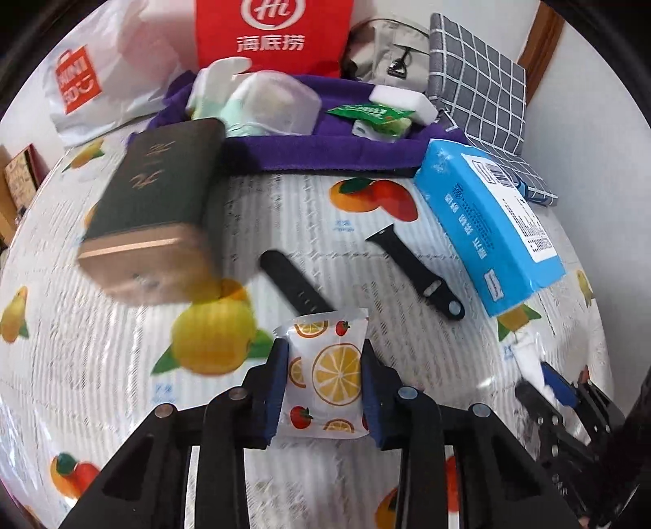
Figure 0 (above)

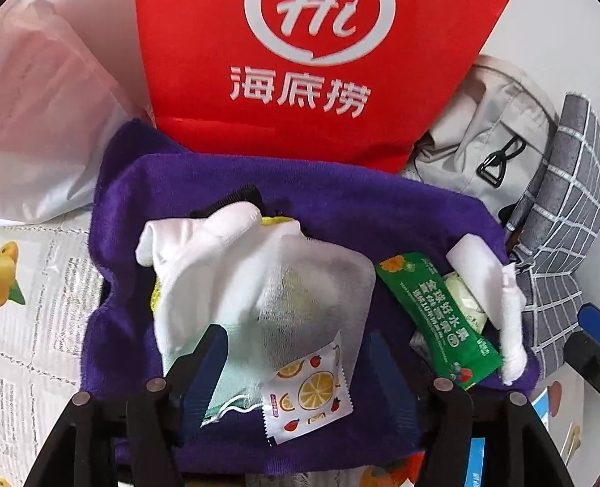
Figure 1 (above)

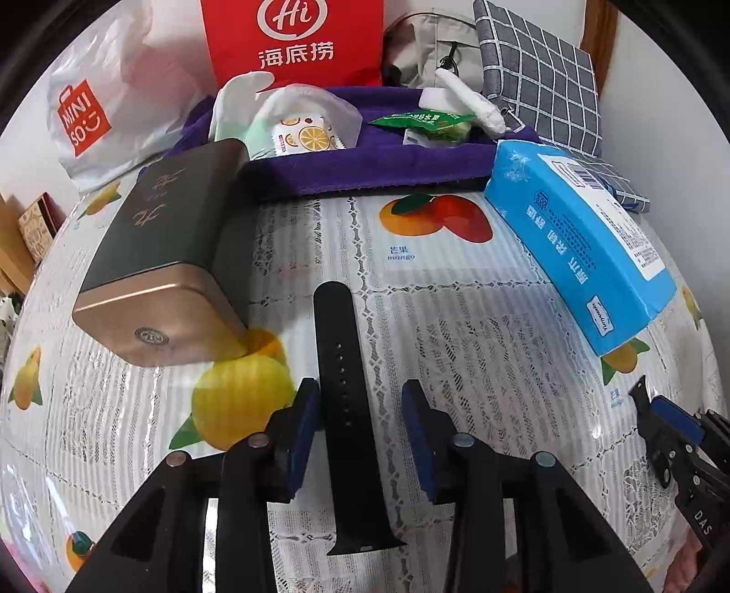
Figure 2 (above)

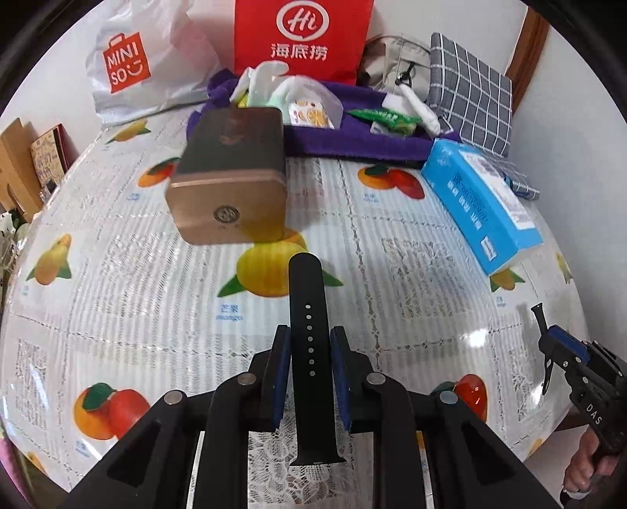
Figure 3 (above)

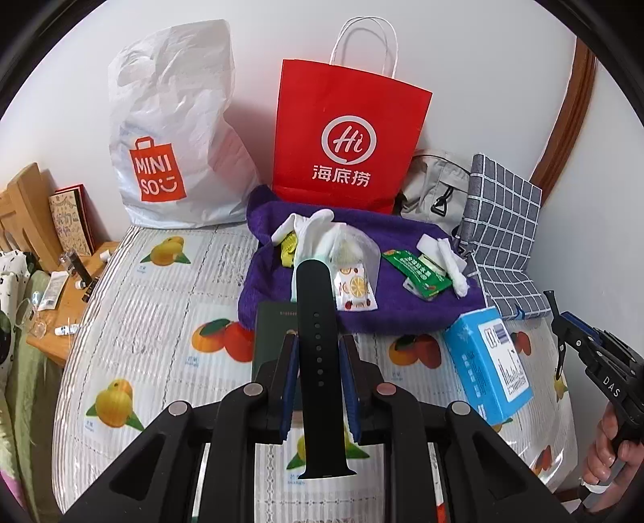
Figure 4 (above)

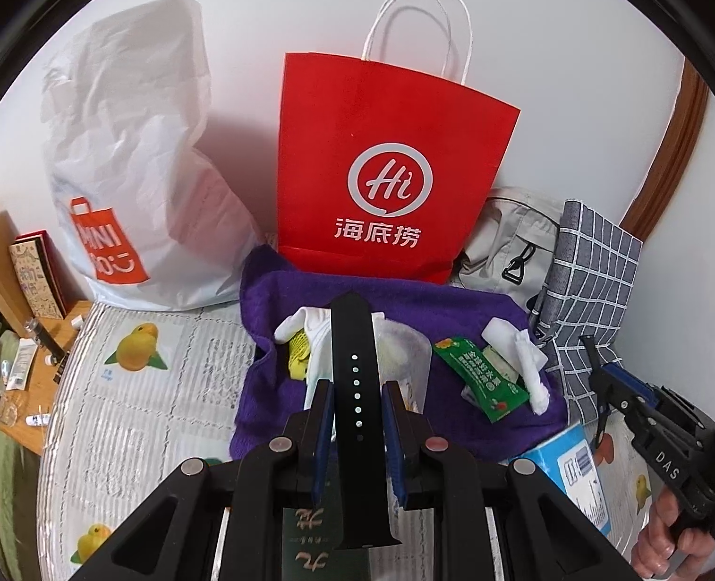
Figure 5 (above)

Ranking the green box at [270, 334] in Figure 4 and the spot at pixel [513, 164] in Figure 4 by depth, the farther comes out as the spot at pixel [513, 164] in Figure 4.
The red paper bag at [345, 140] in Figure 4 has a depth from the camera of 0.34 meters.
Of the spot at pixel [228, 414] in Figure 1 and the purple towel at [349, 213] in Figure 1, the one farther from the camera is the purple towel at [349, 213] in Figure 1.
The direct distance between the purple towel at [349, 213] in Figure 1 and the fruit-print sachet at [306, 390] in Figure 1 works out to 0.15 meters.
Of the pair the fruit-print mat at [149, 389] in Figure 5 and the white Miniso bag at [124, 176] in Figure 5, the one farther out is the fruit-print mat.
